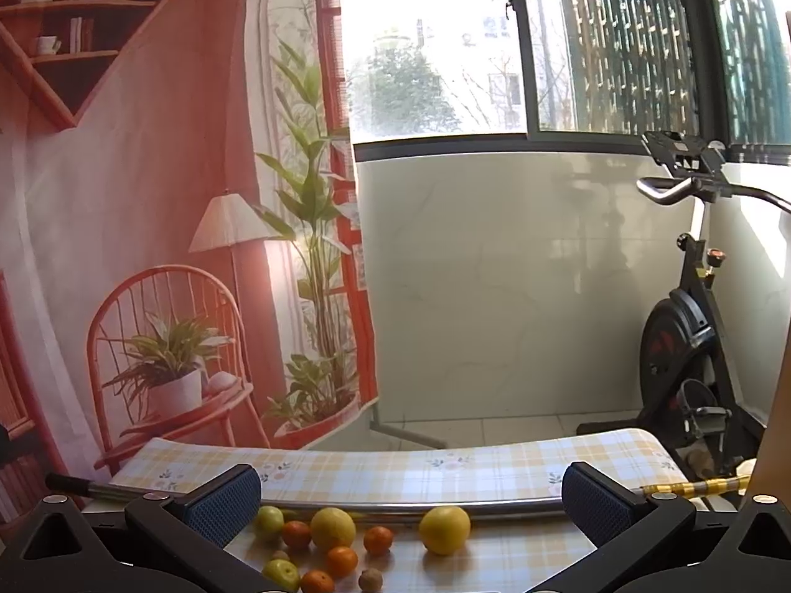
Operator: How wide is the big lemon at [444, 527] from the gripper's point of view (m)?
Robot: Approximately 0.060m.
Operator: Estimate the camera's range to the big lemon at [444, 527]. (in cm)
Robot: It's roughly 50.7cm from the lens.
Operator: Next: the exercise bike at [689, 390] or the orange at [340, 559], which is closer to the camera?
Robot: Closer: the orange
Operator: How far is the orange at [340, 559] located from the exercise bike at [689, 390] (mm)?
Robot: 803mm
